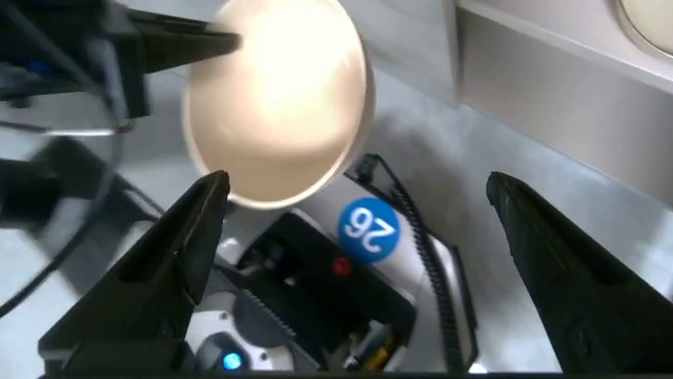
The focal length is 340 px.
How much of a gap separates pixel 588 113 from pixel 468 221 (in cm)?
27.0

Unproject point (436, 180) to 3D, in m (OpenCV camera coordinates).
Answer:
(0.209, -0.020, 0.704)

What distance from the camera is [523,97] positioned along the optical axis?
55.1cm

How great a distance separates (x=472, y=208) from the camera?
67.7 centimetres

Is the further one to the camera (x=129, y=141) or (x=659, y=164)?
(x=129, y=141)

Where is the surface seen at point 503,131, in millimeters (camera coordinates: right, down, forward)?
(326, -114, 661)

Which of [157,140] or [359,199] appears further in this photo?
[157,140]

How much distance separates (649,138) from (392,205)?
37.8cm

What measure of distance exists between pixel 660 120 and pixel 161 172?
91.7 centimetres

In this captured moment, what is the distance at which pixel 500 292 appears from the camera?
0.652m

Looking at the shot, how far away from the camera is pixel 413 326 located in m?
0.493

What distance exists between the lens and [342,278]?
0.543 metres

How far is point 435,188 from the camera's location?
2.312ft

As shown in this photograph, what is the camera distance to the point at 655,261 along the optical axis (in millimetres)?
566

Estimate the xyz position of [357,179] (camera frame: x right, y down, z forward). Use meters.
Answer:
(0.036, -0.017, 0.559)

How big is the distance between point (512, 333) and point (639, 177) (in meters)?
0.341

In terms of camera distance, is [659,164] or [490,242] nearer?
[659,164]

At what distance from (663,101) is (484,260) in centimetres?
36.4

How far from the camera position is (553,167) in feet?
2.053

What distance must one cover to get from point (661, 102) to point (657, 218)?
20.4 centimetres

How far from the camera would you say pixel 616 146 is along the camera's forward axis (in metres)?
0.502
